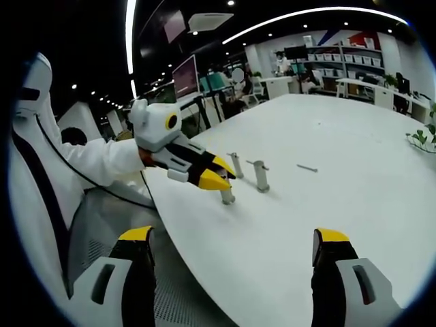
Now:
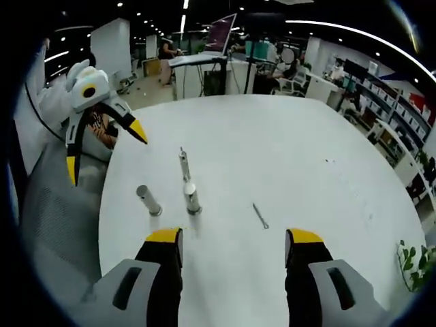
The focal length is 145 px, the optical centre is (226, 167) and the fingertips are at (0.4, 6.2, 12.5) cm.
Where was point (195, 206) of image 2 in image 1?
[264, 185]
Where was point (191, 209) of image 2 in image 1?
[261, 188]
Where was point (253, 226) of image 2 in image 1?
[308, 175]
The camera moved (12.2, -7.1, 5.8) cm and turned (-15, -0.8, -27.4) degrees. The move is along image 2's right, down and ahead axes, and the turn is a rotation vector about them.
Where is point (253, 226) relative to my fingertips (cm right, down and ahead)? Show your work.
In image 1: (308, 175)
Lens distortion: too large to triangulate
Depth ~ 22.1 cm
Right of the camera ~ 4.5 cm
Down from the camera ~ 9.8 cm
From the fingertips = (right, down, depth) - fingertips = (4.5, 9.8, 22.1) - (0.4, 6.2, 12.5) = (4.1, 3.6, 9.6) cm
Would closing now pinch that exact spot? no
